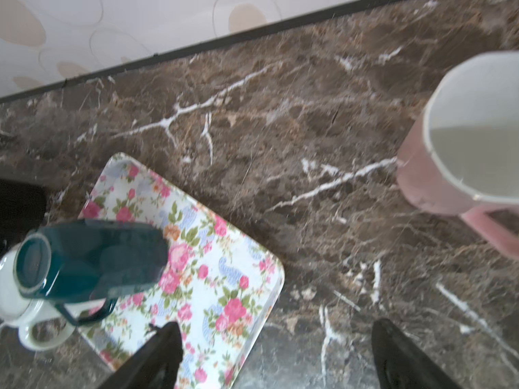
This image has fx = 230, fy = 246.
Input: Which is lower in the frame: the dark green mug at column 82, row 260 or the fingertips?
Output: The fingertips.
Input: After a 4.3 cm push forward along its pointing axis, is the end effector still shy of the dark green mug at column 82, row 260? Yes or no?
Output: Yes.
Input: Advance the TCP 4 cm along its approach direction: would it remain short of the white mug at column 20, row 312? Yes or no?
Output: Yes.
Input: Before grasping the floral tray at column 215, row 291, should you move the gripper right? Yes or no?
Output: No.
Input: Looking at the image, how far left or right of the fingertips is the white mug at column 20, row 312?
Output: 26.0 cm left.
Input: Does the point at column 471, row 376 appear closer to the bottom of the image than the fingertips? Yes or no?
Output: Yes.
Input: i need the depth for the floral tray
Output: About 27.0 cm.
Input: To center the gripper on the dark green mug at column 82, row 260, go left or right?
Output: Left.
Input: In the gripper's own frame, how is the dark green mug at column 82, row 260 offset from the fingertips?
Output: 17.0 cm left, 4.5 cm down and 9.8 cm forward.
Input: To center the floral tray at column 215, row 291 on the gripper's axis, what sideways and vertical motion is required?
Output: 7.1 cm left and 12.2 cm down.
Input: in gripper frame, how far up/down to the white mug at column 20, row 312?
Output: 11.1 cm down.
